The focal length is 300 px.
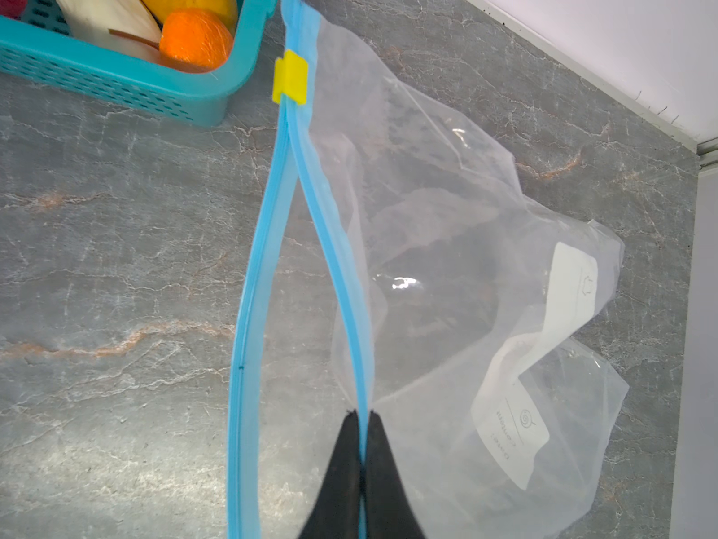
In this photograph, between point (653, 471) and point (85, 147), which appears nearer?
point (85, 147)

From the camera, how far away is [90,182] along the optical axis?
0.754 ft

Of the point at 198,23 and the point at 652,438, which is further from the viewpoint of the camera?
the point at 652,438

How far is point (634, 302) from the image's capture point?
0.376 metres

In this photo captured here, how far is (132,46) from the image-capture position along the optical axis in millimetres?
197

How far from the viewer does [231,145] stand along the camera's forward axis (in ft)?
0.854

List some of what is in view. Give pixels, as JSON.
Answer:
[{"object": "yellow slider", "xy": [290, 76]}, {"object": "clear zip-top bag", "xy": [460, 280]}]

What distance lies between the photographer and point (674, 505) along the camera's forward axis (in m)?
0.366

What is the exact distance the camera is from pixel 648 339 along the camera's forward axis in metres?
0.378

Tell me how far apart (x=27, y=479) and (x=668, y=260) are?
0.679m

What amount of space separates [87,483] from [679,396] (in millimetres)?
619

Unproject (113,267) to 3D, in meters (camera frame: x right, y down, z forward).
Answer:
(-0.186, -0.001, 0.230)

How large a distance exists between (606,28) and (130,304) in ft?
1.920

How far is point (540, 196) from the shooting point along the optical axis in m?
0.348

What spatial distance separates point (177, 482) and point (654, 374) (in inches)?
20.49

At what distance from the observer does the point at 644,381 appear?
36.9 cm

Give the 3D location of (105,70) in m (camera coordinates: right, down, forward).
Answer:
(-0.125, -0.092, 0.147)

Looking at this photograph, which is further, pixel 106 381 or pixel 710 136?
pixel 710 136
